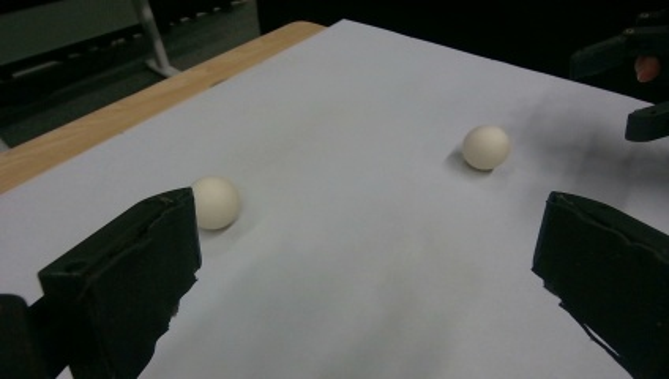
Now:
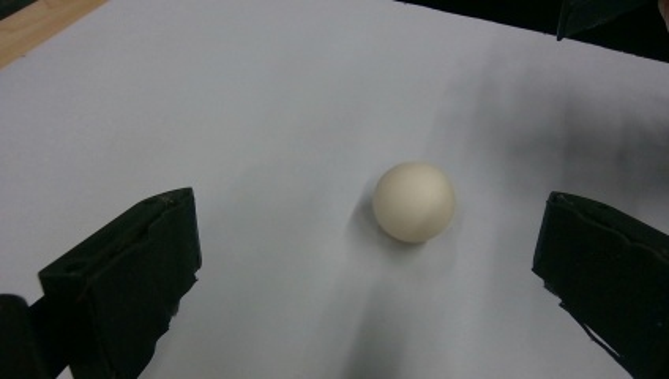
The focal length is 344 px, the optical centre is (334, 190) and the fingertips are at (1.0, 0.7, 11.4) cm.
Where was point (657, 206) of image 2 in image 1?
[655, 201]
